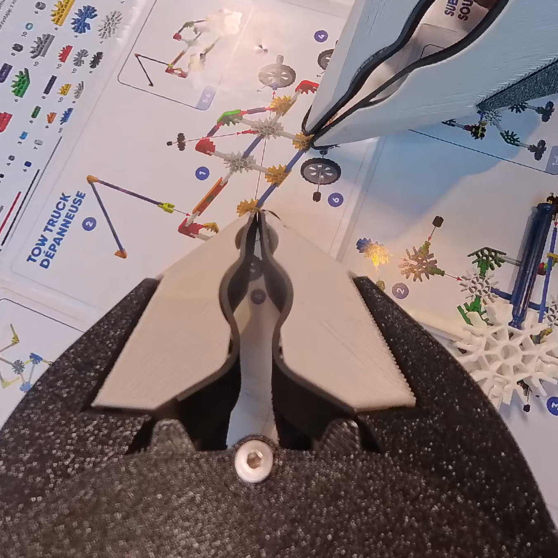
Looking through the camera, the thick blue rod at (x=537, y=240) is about 14.3 centimetres away.
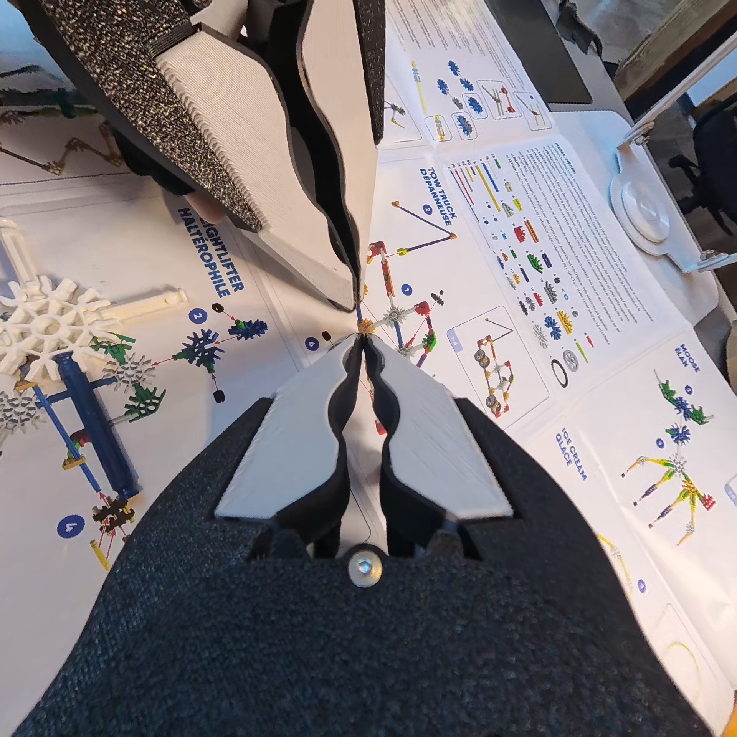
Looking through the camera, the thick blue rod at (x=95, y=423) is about 10.6 centimetres away.
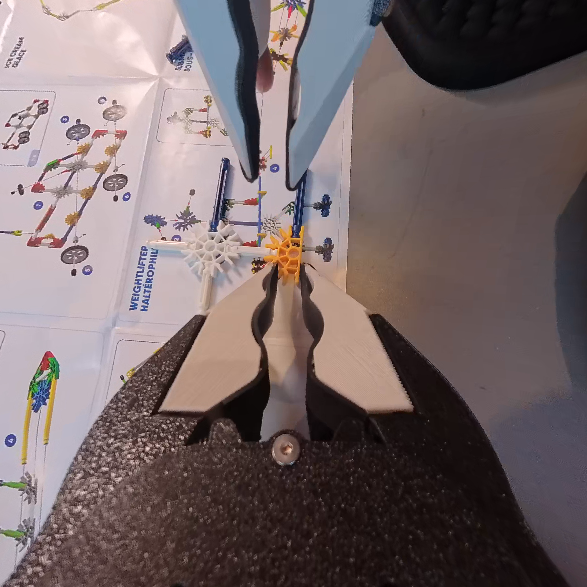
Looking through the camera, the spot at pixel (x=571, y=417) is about 13.3 centimetres away.
